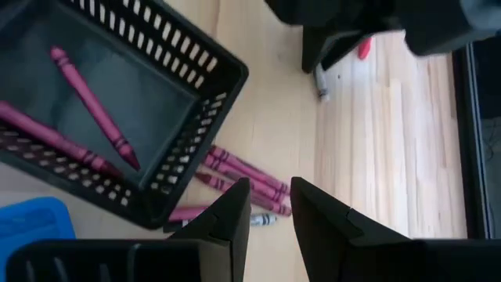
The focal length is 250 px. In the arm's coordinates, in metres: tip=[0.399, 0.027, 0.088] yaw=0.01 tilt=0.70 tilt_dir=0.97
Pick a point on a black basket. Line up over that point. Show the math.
Black basket: at (139, 28)
Spot straight below the gripper: (209, 189)
Error right in the picture ≈ -0.059 m
Error up in the picture ≈ 0.103 m
Picture right, in the arm's axes = (cos(yaw), sin(yaw)) = (cos(0.01), sin(0.01)) = (1.000, 0.010)
Picture up, in the arm's axes = (-sin(yaw), cos(yaw)) = (-0.010, 1.000)
Move = error right × picture right + error up × picture up = -0.059 × (1.000, 0.010) + 0.103 × (-0.010, 1.000) = (-0.060, 0.102) m
Goal = tip + move = (0.399, 0.027) + (-0.060, 0.102) = (0.339, 0.129) m
Distance to move = √((-0.060)² + 0.102²) = 0.118 m
Lined up before moving (within 0.02 m)? 0.118 ≥ 0.02, so no
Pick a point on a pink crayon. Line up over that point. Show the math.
Pink crayon: at (223, 155)
Spot straight below the gripper: (209, 189)
Error right in the picture ≈ 0.009 m
Error up in the picture ≈ 0.026 m
Picture right, in the arm's axes = (cos(yaw), sin(yaw)) = (cos(0.01), sin(0.01)) = (1.000, 0.010)
Picture up, in the arm's axes = (-sin(yaw), cos(yaw)) = (-0.010, 1.000)
Move = error right × picture right + error up × picture up = 0.009 × (1.000, 0.010) + 0.026 × (-0.010, 1.000) = (0.009, 0.026) m
Goal = tip + move = (0.399, 0.027) + (0.009, 0.026) = (0.408, 0.053) m
Distance to move = √(0.009² + 0.026²) = 0.028 m
Lined up before moving (within 0.02 m)? 0.028 ≥ 0.02, so no
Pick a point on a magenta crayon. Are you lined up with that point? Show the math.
Magenta crayon: at (75, 79)
Spot straight below the gripper: (209, 189)
Error right in the picture ≈ -0.094 m
Error up in the picture ≈ 0.069 m
Picture right, in the arm's axes = (cos(yaw), sin(yaw)) = (cos(0.01), sin(0.01)) = (1.000, 0.010)
Picture up, in the arm's axes = (-sin(yaw), cos(yaw)) = (-0.010, 1.000)
Move = error right × picture right + error up × picture up = -0.094 × (1.000, 0.010) + 0.069 × (-0.010, 1.000) = (-0.095, 0.068) m
Goal = tip + move = (0.399, 0.027) + (-0.095, 0.068) = (0.304, 0.095) m
Distance to move = √((-0.095)² + 0.068²) = 0.117 m
Lined up (within 0.02 m)? 0.117 ≥ 0.02, so no
